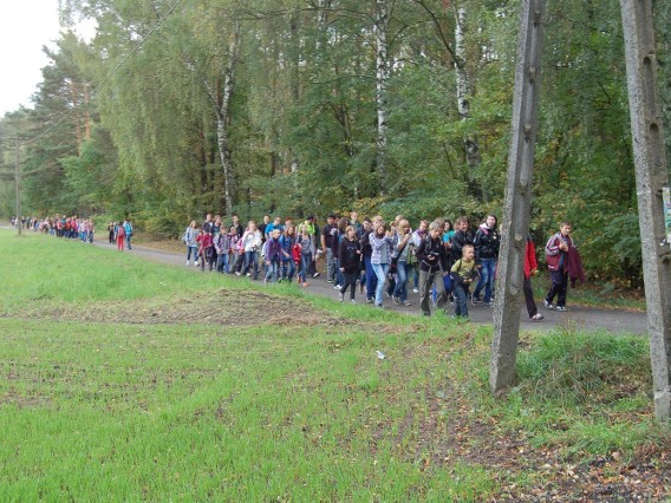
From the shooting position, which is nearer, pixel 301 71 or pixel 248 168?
pixel 301 71

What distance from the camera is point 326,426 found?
6.18 m

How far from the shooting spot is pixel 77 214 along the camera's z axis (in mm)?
74654

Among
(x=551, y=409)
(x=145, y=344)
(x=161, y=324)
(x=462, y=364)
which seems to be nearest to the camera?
(x=551, y=409)

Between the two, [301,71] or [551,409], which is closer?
[551,409]

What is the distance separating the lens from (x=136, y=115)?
3313 centimetres

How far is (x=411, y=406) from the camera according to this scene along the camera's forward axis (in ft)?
21.9

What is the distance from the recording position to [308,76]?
23.0 m

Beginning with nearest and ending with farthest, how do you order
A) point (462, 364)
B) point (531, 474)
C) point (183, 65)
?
point (531, 474) < point (462, 364) < point (183, 65)

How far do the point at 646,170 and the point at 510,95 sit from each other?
11.5 m

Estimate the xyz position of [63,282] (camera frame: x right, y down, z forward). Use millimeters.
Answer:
(-7824, 900, 18558)

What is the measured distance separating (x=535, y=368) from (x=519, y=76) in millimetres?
3042

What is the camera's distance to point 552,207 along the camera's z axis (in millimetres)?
15055

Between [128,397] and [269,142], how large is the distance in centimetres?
1927

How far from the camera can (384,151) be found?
21267 millimetres

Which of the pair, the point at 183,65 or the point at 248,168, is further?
the point at 248,168

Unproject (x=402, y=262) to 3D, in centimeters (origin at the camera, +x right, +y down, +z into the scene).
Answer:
(152, 25, 1459)

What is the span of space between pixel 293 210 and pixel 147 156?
41.1ft

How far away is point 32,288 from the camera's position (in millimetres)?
18158

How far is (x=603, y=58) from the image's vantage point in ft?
45.5

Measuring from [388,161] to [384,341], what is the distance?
41.1 ft

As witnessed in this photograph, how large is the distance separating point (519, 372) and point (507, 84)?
36.5 feet

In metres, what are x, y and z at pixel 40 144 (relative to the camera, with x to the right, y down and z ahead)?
(-31.47, -11.42, 68.98)
